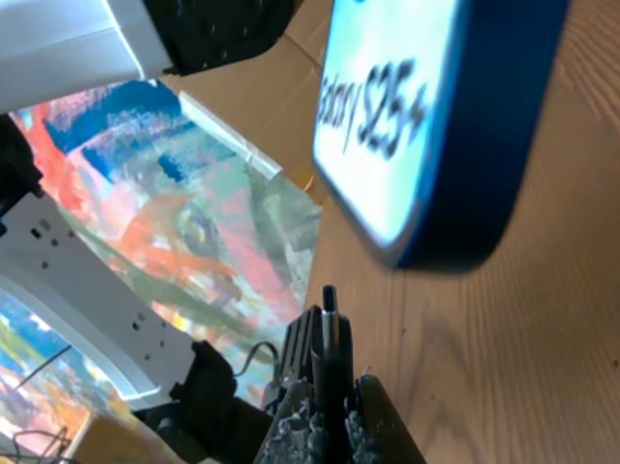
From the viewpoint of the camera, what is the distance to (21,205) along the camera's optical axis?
1.112 ft

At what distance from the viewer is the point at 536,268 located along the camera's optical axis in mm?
388

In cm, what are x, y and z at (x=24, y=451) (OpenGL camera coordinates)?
(-89.9, -69.3, -154.1)

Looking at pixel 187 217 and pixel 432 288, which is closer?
pixel 432 288

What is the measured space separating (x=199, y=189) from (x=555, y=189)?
0.726 m

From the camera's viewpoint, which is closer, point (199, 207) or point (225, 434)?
point (225, 434)

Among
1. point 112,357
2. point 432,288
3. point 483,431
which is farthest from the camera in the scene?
point 432,288

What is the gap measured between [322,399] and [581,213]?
0.373 metres

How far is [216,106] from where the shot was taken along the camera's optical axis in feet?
2.839

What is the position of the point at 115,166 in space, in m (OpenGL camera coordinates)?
(-0.392, 0.132, -0.996)

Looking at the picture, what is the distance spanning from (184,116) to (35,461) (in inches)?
52.14

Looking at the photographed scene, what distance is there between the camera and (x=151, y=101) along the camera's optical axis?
3.015ft

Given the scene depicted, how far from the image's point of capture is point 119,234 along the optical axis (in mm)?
1080

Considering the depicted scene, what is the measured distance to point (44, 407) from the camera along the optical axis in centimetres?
146.5

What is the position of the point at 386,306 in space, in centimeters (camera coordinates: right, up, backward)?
(8.6, -8.3, -54.3)

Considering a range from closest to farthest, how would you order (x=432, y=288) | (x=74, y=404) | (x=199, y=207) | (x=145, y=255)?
(x=432, y=288)
(x=199, y=207)
(x=145, y=255)
(x=74, y=404)

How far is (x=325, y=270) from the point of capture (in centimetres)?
75.2

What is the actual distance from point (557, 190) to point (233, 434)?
1.197 feet

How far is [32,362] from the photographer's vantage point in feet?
4.481

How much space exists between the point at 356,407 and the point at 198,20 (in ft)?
0.578

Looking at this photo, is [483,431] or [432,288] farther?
[432,288]

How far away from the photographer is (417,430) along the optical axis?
0.389m

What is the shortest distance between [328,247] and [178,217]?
15.58 inches
